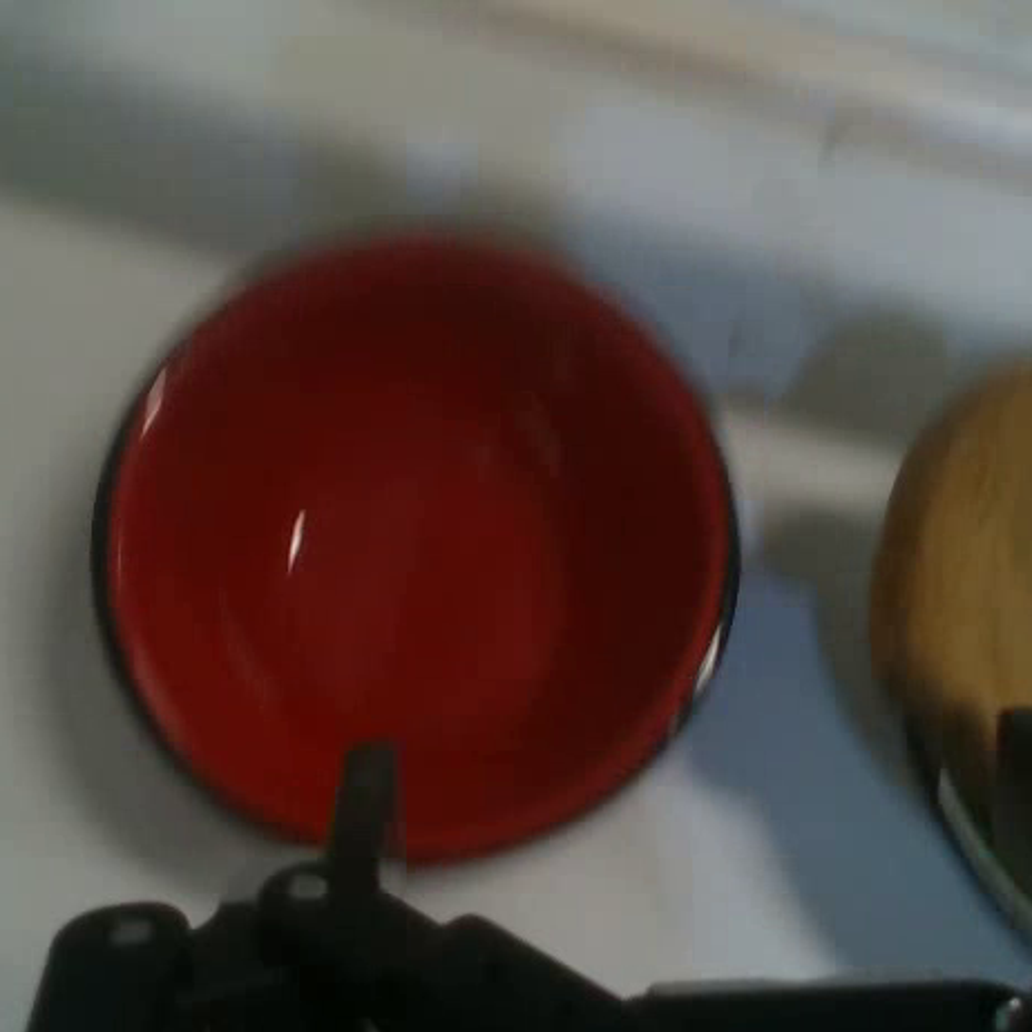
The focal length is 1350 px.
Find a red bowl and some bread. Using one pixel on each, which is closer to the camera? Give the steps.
Red bowl: at (416, 537), depth ≈ 37.6 cm
Bread: at (1024, 581), depth ≈ 30.8 cm
Compare the depths: 30.8 < 37.6
Closer: bread
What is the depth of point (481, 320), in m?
0.36
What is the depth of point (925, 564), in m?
0.30
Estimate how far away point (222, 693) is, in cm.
34.3
